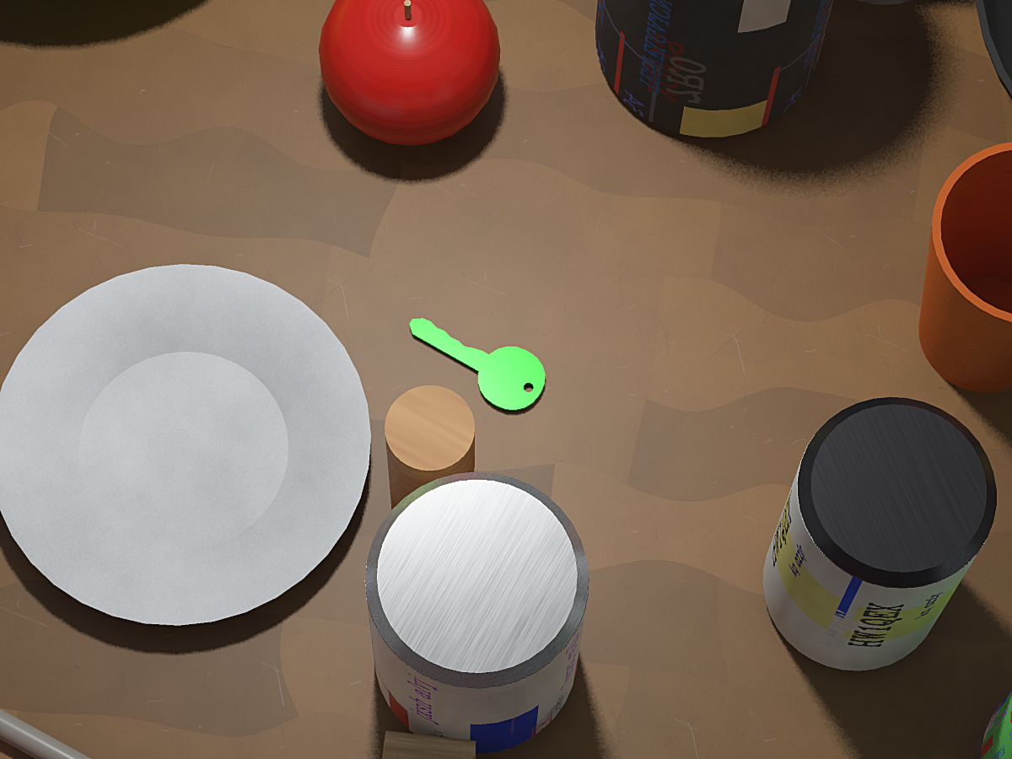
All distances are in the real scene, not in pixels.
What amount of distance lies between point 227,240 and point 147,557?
0.432 feet

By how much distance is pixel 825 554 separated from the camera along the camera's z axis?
91.1 centimetres

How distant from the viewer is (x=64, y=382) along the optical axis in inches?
41.00

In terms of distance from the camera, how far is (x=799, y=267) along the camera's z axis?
107.2 cm

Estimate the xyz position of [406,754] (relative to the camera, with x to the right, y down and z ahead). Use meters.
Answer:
(-0.035, 0.131, 0.973)

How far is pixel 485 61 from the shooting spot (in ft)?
3.437

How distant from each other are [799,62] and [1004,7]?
0.310ft

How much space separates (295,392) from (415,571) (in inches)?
5.87

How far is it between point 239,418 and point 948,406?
0.880ft

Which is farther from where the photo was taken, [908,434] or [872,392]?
[872,392]

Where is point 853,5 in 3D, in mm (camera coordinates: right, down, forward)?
(139, -149, 1111)

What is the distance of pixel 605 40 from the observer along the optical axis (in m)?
1.070

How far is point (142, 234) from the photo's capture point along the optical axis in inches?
42.26

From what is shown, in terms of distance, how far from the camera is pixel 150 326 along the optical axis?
1050 millimetres

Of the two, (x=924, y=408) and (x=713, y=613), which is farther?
(x=713, y=613)

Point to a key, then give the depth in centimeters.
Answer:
(492, 368), 105.3 centimeters

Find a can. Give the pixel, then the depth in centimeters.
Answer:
(877, 532), 90.9 centimeters

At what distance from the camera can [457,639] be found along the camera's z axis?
35.72 inches
